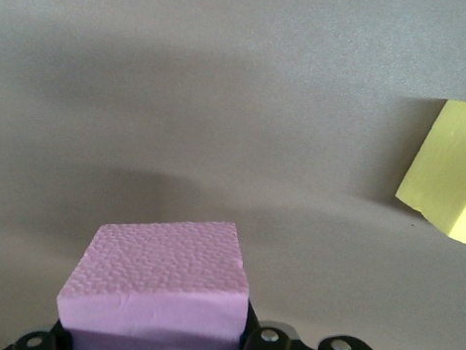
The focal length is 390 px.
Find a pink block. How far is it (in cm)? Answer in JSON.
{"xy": [152, 300], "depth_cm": 11.0}
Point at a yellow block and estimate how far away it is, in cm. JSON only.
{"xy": [454, 178], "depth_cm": 18.5}
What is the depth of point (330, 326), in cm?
25.8
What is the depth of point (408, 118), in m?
0.220
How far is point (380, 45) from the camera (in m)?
0.212
